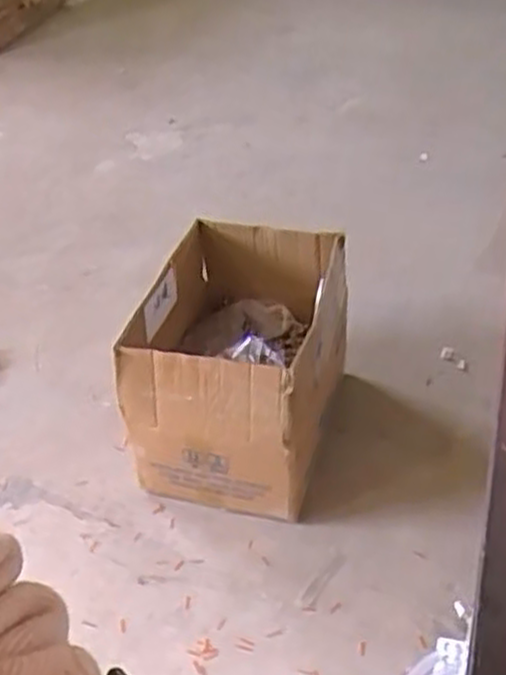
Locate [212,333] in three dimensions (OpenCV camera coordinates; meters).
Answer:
(-0.073, -0.007, 1.436)

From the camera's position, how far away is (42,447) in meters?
1.47

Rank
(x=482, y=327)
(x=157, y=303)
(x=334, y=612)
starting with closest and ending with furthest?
1. (x=334, y=612)
2. (x=157, y=303)
3. (x=482, y=327)

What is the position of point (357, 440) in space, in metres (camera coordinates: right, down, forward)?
(0.183, 0.181, 1.401)

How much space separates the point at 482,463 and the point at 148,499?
567 millimetres

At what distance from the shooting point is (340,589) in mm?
1166

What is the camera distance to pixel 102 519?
50.89 inches

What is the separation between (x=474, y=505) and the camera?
1325mm

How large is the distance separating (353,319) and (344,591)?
65.2 cm

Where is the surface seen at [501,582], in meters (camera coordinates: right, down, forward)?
(0.119, 0.117, 0.379)

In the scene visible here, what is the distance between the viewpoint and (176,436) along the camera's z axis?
1204 mm

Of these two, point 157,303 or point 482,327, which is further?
point 482,327

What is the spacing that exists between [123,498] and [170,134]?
1.26 metres

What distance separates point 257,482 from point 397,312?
58.6cm

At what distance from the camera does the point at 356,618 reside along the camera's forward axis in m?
1.13

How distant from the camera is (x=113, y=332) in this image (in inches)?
64.52

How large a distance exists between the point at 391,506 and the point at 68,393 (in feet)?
2.14

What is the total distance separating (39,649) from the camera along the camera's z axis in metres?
0.32

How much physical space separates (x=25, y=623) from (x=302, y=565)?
91.2 centimetres

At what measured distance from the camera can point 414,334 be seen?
5.218 ft

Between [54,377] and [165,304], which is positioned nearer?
[165,304]

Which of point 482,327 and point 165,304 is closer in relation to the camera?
point 165,304

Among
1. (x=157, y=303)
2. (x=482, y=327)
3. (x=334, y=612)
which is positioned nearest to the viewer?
(x=334, y=612)
